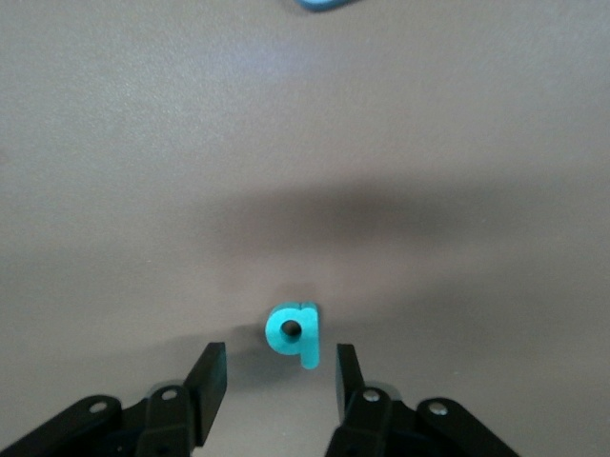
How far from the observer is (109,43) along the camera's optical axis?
15.2 cm

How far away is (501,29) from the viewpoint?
15.6 centimetres

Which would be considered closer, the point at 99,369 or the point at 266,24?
the point at 266,24

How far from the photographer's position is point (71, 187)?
16.4cm

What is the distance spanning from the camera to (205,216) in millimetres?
168

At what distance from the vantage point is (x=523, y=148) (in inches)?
6.54

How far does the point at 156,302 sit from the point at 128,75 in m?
0.103

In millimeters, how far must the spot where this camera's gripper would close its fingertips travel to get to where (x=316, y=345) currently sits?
18

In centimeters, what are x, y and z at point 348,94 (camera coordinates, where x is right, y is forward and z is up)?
(1.8, 15.9, 5.9)

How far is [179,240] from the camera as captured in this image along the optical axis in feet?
0.559

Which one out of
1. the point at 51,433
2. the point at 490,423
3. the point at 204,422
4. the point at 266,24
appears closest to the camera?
the point at 51,433

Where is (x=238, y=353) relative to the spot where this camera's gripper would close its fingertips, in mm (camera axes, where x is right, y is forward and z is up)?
(-23, 19, -2)

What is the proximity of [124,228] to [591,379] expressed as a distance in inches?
9.73

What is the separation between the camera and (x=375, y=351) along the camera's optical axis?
0.607 feet

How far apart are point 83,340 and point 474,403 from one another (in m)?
0.202

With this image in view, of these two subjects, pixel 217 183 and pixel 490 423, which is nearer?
pixel 217 183

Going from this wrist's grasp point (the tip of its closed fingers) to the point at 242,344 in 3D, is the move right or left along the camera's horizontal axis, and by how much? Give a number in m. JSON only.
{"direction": "left", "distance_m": 0.021}

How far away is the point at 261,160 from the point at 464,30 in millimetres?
103

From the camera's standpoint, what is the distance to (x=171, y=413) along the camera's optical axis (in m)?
0.107

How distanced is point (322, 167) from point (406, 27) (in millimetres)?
68

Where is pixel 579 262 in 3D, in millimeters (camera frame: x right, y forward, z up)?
(133, 178, -16)

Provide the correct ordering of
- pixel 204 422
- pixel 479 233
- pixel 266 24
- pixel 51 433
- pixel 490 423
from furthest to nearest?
pixel 490 423 > pixel 479 233 > pixel 266 24 > pixel 204 422 > pixel 51 433

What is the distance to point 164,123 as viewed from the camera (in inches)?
6.27

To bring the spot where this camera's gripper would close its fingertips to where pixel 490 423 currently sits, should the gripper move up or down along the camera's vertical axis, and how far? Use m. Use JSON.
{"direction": "down", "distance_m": 0.044}

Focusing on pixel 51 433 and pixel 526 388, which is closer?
pixel 51 433

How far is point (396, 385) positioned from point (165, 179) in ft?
0.499

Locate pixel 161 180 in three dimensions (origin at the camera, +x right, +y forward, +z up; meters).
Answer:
(-0.065, 0.164, 0.022)
